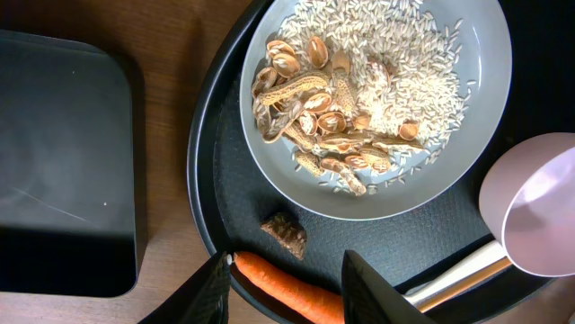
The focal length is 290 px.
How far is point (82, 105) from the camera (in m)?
0.20
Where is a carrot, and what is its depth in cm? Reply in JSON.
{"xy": [316, 302], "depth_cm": 26.6}
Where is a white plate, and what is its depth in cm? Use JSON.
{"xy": [483, 66], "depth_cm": 20.5}
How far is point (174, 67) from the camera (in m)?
0.20
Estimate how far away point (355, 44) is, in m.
0.19
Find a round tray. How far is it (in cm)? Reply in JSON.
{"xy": [411, 244], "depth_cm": 27.3}
